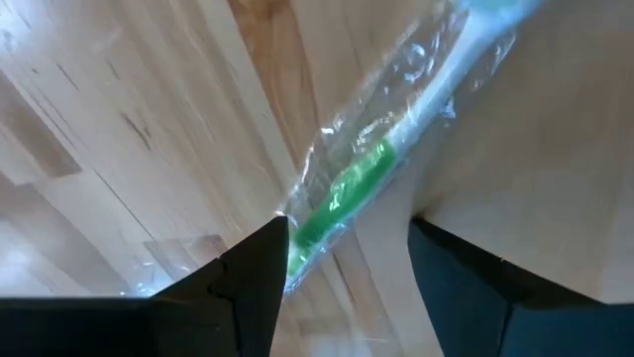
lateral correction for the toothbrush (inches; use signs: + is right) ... 1.0
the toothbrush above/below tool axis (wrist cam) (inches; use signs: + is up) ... 2.6
